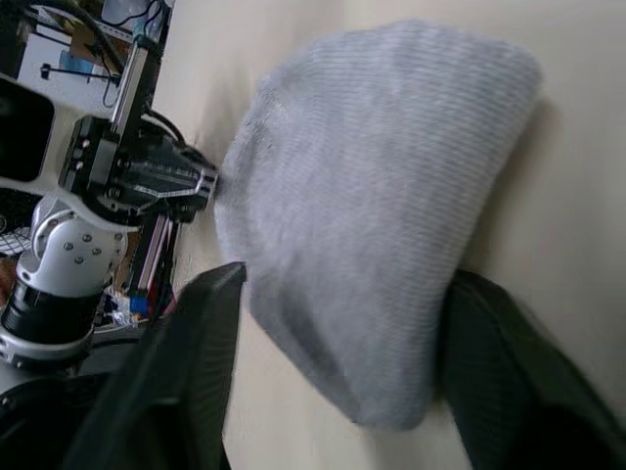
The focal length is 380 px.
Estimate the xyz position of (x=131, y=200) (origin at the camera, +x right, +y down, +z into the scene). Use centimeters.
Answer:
(-9.2, -1.6, 19.4)

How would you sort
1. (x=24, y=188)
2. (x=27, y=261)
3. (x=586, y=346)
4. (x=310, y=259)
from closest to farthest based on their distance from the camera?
(x=586, y=346)
(x=310, y=259)
(x=24, y=188)
(x=27, y=261)

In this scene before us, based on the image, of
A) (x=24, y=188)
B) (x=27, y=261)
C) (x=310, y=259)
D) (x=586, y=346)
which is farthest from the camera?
(x=27, y=261)

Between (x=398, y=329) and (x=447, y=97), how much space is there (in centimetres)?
4.7

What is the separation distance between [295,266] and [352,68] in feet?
0.186

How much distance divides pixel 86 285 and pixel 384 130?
0.282 metres

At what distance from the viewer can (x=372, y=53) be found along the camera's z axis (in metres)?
0.091

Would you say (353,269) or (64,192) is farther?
(64,192)

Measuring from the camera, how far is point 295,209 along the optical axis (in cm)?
12.2

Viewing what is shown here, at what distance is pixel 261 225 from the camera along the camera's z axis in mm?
145

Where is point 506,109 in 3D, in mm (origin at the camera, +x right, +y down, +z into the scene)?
(36, -23, 72)

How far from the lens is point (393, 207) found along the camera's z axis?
0.257ft

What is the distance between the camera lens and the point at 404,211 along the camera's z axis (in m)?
0.077

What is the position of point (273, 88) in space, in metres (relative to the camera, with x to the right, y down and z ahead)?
(-0.016, -0.055, 0.148)

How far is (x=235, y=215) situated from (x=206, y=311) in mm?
102

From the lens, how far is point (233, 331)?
82mm

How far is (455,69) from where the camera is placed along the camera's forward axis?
73 millimetres

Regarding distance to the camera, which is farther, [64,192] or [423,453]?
[64,192]

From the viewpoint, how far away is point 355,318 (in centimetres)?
8.9

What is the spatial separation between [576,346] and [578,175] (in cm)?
3.2

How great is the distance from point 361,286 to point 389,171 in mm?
26

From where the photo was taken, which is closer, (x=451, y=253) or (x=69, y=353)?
(x=451, y=253)

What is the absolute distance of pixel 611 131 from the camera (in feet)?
0.231
